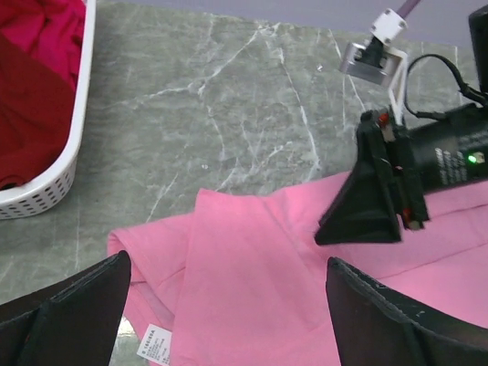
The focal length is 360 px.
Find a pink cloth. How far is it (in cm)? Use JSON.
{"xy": [229, 274], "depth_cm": 37.2}
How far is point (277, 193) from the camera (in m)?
0.42
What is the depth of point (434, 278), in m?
0.42
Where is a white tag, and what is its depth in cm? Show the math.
Location: (154, 349)
Edge pixels: (152, 361), (165, 329)
Size in pixels = √((165 - 152)² + (361 - 329)²) = 35 px
Actual size ≈ 3.1 cm
Distance from the camera = focal length · actual size / size in pixels = 360 · 3.1 / 35 = 31.9 cm
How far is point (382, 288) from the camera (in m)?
0.11
